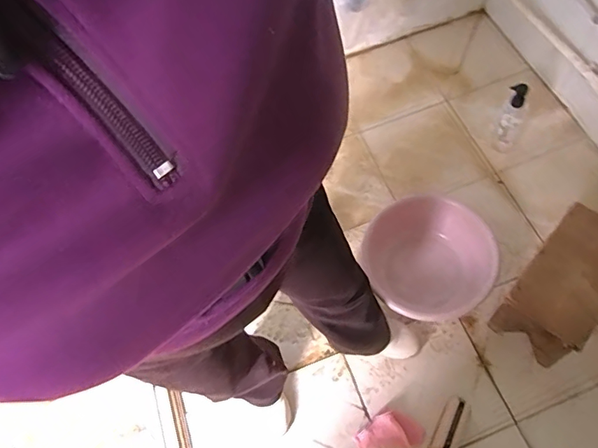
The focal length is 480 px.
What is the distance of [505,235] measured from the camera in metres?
1.283

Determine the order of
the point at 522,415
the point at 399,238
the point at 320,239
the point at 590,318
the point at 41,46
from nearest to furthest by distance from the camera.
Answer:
the point at 41,46 < the point at 320,239 < the point at 590,318 < the point at 522,415 < the point at 399,238

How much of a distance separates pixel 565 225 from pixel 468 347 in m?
0.371

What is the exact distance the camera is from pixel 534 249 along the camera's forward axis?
1257 millimetres

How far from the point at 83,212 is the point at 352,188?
4.139 feet

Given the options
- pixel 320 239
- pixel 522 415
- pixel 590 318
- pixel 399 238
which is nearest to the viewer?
pixel 320 239

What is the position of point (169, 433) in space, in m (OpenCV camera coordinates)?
(-0.302, 0.492, 1.146)

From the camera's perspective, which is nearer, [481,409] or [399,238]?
[481,409]

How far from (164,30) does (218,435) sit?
1.141m

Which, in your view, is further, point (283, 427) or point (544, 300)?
point (283, 427)

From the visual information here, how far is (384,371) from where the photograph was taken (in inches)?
45.85

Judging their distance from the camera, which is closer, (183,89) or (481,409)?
(183,89)

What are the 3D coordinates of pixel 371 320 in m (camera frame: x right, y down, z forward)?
(0.162, 0.214, 1.055)

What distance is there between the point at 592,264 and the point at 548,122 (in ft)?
2.008

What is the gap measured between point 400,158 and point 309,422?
2.590 ft

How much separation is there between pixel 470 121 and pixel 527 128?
17.3 cm

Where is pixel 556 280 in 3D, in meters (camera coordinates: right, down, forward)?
(0.558, 0.122, 1.005)

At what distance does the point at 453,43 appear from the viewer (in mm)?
1647

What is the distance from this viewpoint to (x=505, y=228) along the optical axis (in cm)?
129.3

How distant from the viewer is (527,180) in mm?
1363

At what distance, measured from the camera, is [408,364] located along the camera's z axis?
1158 millimetres

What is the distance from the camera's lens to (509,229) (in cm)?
129.3

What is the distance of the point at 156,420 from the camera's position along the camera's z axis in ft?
3.860
